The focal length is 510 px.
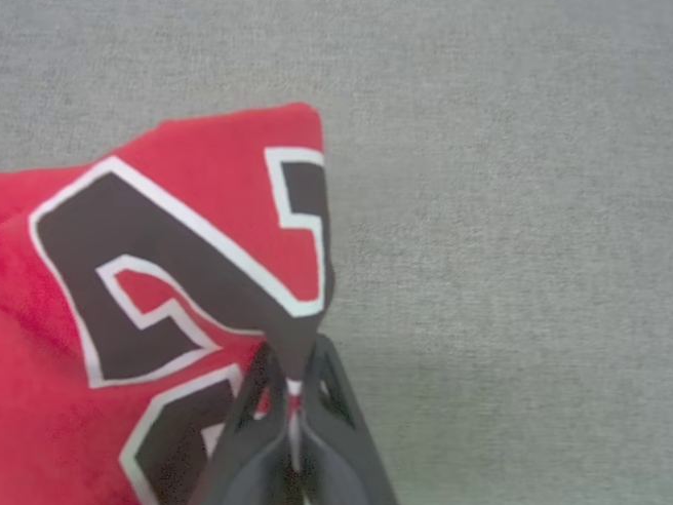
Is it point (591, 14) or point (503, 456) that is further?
point (591, 14)

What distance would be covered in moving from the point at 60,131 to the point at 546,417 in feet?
0.779

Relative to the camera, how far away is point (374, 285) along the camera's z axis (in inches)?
8.29

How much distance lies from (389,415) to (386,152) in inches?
4.53

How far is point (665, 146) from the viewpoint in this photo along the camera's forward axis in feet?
0.843

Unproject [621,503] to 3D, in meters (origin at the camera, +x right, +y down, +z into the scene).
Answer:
(0.103, 0.092, 0.192)

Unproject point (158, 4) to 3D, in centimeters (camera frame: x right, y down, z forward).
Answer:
(-9.3, -13.0, 25.8)

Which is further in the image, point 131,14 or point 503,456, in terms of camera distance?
point 131,14

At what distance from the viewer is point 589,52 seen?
277 millimetres

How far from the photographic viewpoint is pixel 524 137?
0.248 meters

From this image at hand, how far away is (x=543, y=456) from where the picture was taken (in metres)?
0.195

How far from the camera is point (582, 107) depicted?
0.260 meters

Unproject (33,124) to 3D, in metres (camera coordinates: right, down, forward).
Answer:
(-0.139, -0.059, 0.219)

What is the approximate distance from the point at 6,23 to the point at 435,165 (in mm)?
228

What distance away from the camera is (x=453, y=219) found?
0.743ft

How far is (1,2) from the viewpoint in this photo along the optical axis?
0.819 ft

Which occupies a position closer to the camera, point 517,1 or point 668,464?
point 668,464

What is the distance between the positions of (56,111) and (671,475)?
296mm

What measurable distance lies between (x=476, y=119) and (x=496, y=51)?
4.6 cm

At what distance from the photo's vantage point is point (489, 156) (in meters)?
0.242

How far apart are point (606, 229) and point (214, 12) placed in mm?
215
